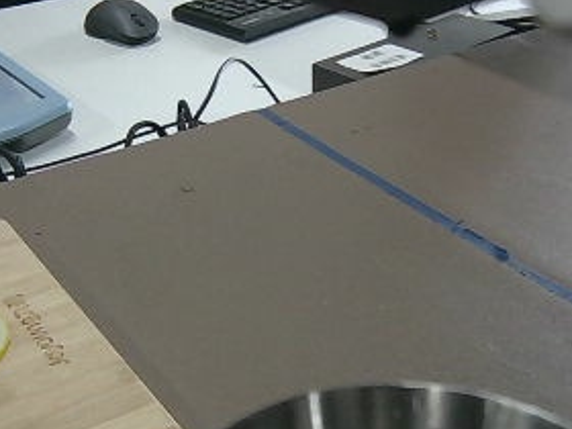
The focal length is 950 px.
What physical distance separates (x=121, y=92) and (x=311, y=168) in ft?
1.467

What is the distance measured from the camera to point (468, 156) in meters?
0.678

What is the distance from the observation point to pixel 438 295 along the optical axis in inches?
20.74

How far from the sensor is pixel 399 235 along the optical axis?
0.583m

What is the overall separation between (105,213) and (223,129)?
0.142 m

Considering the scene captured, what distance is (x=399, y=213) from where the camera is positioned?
0.608 meters

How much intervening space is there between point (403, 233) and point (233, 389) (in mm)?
175

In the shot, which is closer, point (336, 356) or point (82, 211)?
point (336, 356)

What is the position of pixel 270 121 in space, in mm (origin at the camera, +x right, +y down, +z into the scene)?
(-12, -71, 733)

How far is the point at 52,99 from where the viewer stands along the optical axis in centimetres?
95.8

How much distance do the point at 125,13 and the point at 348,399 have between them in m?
1.123

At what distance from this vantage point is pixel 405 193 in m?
0.630

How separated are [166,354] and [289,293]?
84 mm

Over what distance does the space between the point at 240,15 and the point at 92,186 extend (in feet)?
2.070

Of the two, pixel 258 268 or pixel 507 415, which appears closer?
pixel 507 415

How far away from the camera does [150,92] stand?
1.052 metres

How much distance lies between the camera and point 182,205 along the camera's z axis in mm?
619

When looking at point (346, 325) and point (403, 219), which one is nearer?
point (346, 325)

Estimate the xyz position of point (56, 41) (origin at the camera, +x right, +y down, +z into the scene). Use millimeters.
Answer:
(-284, -213, 1197)

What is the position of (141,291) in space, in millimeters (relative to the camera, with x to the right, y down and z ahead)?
(-81, 43, 535)

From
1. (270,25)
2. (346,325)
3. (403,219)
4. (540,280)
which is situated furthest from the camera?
(270,25)

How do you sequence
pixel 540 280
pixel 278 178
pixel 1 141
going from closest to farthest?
1. pixel 540 280
2. pixel 278 178
3. pixel 1 141

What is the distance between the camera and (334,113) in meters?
0.743
